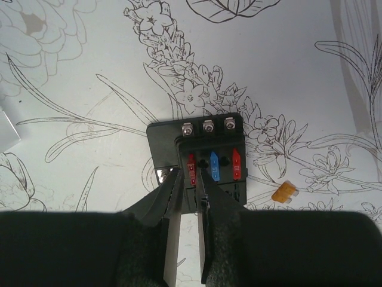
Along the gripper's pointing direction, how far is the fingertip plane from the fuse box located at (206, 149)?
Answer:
~2.0cm
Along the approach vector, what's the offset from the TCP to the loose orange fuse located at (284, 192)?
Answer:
~1.6cm
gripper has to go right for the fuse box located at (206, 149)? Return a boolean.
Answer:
true
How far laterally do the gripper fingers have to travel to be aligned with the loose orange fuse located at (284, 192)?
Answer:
8.4cm to the right
